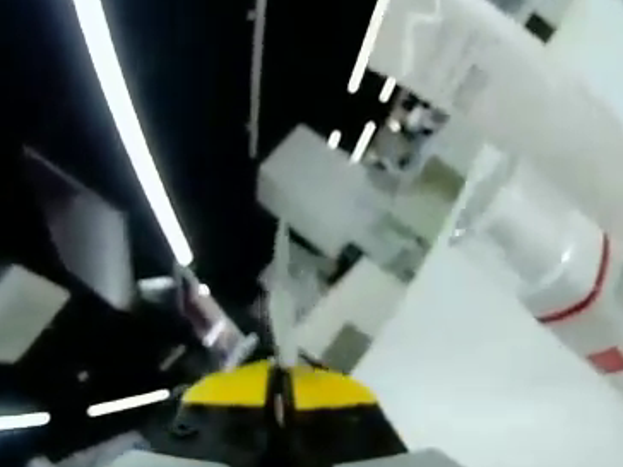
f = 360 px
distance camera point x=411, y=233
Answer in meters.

3.462 meters

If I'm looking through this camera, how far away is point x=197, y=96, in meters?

3.031 meters

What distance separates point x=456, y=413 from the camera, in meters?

0.237 meters

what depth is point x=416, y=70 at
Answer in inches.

5.2 inches

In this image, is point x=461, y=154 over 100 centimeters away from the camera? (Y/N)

Y

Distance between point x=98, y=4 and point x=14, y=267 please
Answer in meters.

1.864 meters

